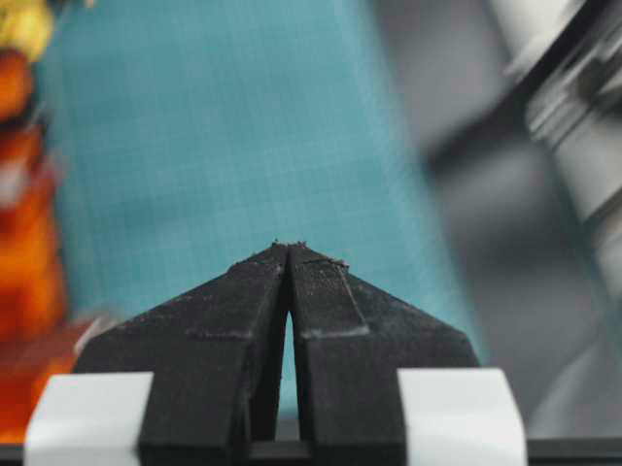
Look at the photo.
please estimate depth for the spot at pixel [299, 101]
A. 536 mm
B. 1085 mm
A
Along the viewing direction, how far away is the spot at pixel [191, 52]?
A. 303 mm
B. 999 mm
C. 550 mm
C
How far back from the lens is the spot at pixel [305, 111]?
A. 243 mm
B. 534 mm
B
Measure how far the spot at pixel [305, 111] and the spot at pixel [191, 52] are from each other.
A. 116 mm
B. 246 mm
A
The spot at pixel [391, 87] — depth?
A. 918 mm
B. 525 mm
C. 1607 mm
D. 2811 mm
B
